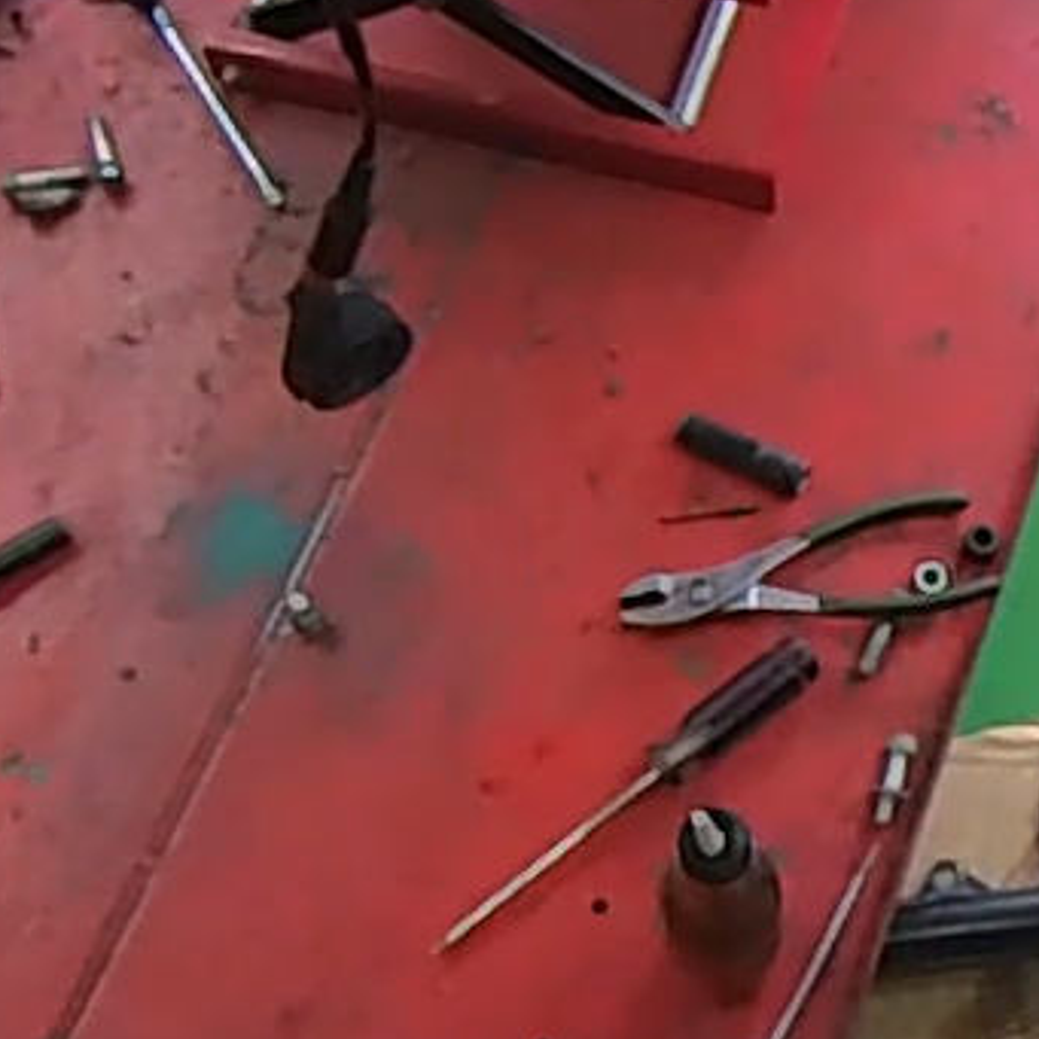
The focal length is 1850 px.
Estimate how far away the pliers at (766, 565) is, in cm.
100.1
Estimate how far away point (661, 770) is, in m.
0.936
